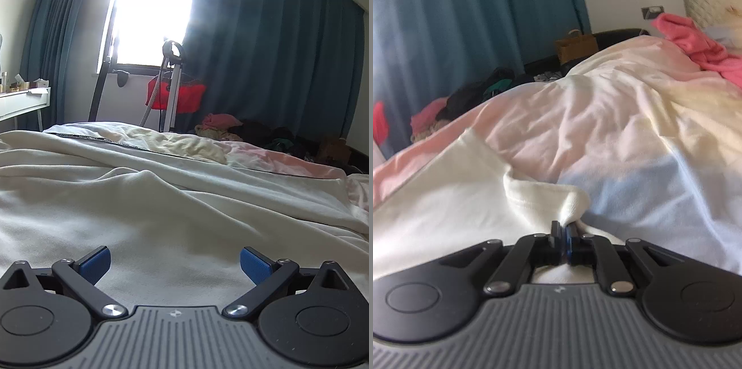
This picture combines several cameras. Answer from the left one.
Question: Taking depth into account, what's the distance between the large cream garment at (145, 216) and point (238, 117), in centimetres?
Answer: I'd say 143.0cm.

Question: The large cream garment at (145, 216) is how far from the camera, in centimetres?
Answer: Approximately 25.0cm.

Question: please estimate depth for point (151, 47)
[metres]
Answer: Somewhere near 1.414m.

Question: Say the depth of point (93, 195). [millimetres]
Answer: 253mm, roughly.

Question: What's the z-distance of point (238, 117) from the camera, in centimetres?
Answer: Point (238, 117) sits about 149.6cm away.

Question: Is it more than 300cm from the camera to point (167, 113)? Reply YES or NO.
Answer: NO.

